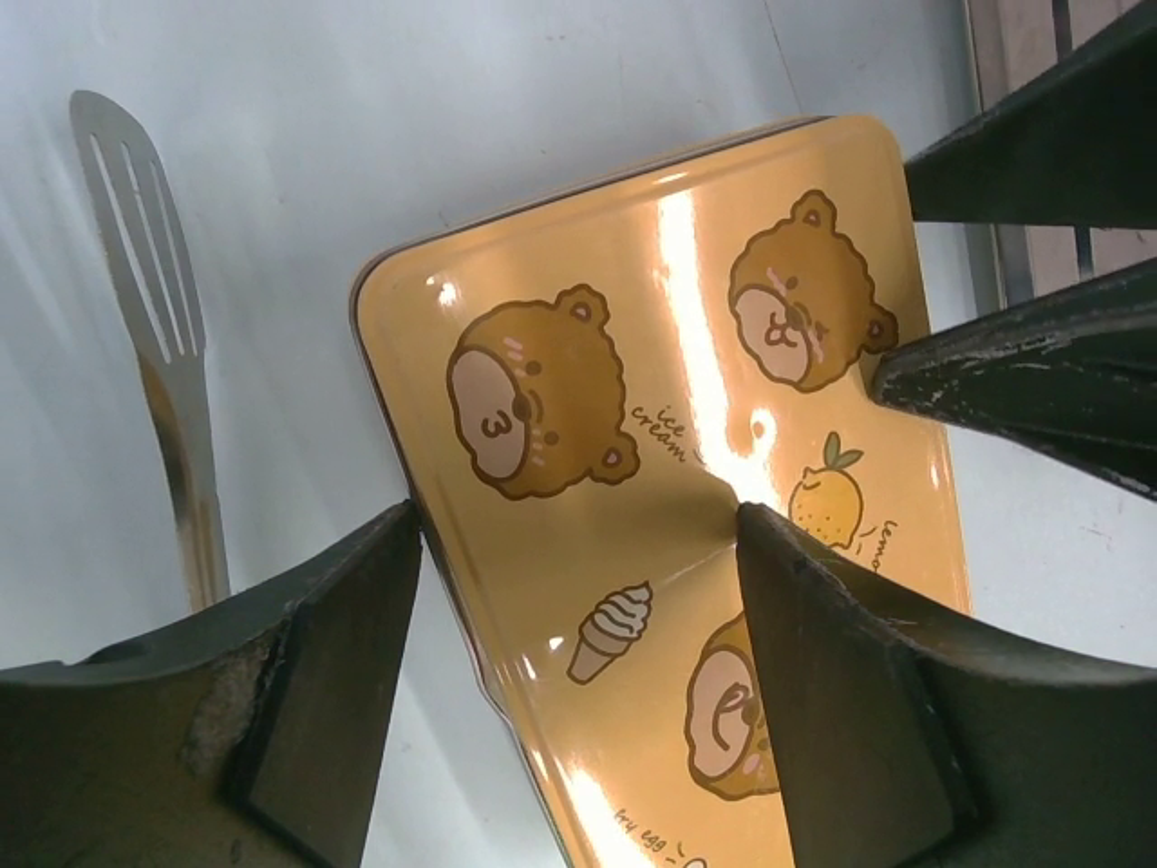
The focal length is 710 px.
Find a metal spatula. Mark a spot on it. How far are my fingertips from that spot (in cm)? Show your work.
Where the fingertips would meet: at (575, 523), depth ~ 14.9 cm
Metal spatula: at (138, 225), depth ~ 16.7 cm
Ahead = object depth - fingertip depth = 16.7 - 14.9 = 1.8 cm
Right of the fingertips ~ -10.5 cm
Down from the fingertips ~ -6.9 cm
Total distance = sqrt(ahead**2 + right**2 + down**2) = sqrt(1.8**2 + (-10.5)**2 + (-6.9)**2) = 12.7 cm
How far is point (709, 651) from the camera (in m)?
0.161
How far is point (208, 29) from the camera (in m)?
0.165
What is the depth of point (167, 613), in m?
0.182
